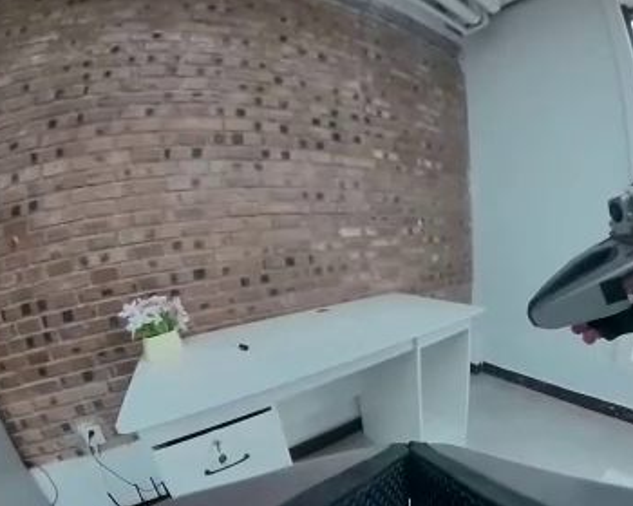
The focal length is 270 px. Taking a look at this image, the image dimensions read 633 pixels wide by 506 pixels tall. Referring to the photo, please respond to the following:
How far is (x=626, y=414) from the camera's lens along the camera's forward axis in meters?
0.695

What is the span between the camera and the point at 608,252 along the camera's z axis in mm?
140

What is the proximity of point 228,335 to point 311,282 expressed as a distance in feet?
1.517

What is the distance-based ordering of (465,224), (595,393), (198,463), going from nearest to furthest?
(198,463) → (595,393) → (465,224)

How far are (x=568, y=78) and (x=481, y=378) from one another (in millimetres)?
2191

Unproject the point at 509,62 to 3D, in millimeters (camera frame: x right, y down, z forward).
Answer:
(1195, -1428, 1460)

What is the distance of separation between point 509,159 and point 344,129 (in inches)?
43.93

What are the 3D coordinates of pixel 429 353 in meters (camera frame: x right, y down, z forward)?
(0.515, 0.471, 1.146)

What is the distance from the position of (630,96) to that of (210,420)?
226.5cm

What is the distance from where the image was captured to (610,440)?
2.122 ft

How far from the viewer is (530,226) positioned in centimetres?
139.9

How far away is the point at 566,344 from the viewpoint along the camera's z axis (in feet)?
3.687

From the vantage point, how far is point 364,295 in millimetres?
1464

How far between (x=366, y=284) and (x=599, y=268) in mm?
1350

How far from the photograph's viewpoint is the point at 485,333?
5.661ft

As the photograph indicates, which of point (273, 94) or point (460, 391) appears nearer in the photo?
point (460, 391)

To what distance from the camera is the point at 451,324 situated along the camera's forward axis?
920 millimetres

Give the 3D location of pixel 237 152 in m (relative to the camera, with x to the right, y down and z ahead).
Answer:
(-0.350, -0.434, 1.239)

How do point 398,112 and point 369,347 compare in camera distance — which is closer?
point 369,347

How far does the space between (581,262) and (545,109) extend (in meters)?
1.850

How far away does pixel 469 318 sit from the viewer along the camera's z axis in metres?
0.967

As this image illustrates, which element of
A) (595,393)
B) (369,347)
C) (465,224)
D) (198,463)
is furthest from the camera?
(465,224)

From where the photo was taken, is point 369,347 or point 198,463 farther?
point 369,347
